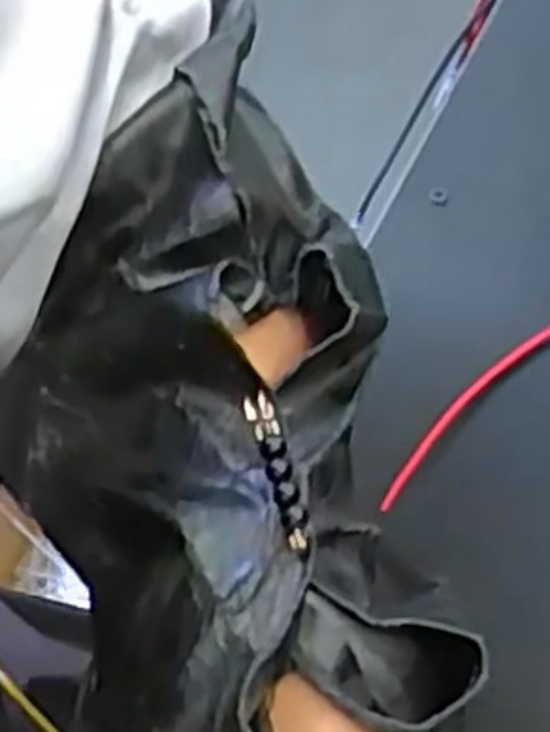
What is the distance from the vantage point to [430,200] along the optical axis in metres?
0.446

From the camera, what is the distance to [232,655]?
0.736ft

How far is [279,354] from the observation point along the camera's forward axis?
0.904 feet

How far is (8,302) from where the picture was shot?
249 mm

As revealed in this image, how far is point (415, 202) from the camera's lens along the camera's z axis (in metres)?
0.446

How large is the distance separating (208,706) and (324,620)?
29mm

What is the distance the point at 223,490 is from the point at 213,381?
0.025m

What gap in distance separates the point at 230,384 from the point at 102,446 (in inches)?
1.30

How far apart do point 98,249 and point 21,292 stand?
32 millimetres

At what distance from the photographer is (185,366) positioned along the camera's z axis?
0.255 m

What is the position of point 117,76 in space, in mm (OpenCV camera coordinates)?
(-34, -63, 264)

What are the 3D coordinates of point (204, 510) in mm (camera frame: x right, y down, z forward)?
(-15, 30, 242)

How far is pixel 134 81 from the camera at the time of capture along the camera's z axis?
27.3cm

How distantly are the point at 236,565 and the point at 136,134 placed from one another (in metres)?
0.102

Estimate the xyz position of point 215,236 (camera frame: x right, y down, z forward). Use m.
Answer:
(-0.013, -0.029, 0.268)

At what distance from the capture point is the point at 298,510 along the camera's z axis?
0.766 feet

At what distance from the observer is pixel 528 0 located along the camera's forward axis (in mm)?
505

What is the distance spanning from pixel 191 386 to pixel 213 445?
1.4cm
